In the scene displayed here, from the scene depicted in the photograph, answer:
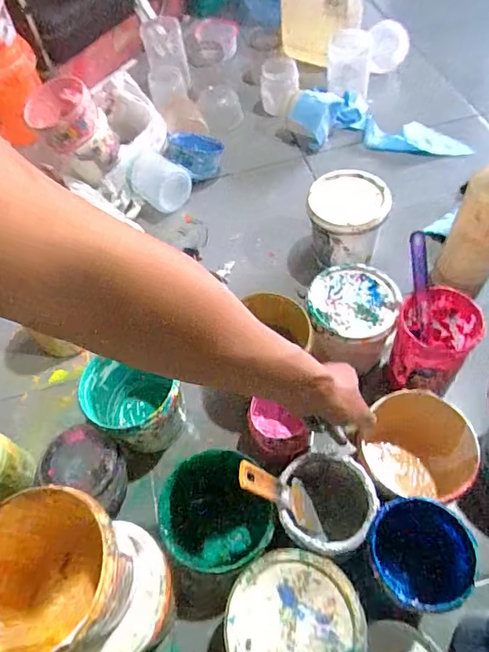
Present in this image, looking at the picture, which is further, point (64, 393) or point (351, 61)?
point (351, 61)

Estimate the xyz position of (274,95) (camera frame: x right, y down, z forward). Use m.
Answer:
(0.068, -0.519, 1.028)

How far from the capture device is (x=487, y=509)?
560 mm

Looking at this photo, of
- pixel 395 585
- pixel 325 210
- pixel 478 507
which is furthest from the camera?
pixel 325 210

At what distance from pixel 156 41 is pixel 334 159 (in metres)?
0.606

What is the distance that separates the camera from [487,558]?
1.788 feet

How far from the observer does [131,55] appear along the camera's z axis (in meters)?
1.261

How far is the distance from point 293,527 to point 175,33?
3.878ft

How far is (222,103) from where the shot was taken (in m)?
1.042

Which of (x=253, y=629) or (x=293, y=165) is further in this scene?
(x=293, y=165)

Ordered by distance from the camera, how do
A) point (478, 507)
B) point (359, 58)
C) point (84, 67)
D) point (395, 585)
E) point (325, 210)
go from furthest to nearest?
point (84, 67) > point (359, 58) > point (325, 210) > point (478, 507) > point (395, 585)

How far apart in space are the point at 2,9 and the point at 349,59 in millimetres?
735

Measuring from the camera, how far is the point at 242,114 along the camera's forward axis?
104.9cm

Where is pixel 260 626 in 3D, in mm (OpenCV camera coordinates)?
(15, 282, 436)

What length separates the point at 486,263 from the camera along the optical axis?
66.9cm

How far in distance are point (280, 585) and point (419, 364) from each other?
0.972 feet

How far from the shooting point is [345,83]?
1038mm

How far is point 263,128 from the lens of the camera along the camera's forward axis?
1.047 metres

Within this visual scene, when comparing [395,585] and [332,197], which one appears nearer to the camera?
[395,585]

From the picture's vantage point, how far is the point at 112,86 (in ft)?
3.171

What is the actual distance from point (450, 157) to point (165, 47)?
2.561ft

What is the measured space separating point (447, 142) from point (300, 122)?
1.023 feet

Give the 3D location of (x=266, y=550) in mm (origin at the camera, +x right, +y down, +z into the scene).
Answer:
(22, 226, 466)
